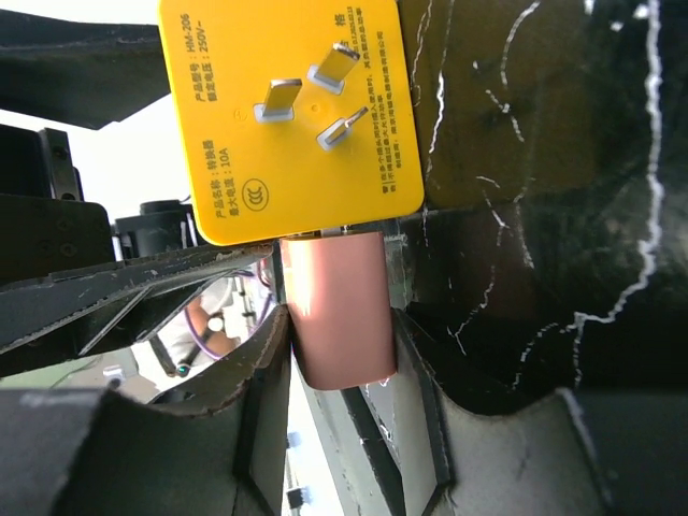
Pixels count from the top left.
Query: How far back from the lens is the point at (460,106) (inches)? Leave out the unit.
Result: 3.6
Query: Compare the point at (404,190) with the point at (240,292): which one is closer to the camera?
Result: point at (404,190)
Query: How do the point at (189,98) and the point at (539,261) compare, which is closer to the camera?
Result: point at (539,261)
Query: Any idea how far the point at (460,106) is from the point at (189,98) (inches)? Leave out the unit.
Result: 2.5
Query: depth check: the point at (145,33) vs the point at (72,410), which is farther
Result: point at (145,33)
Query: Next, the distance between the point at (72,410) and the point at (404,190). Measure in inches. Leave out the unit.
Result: 3.7
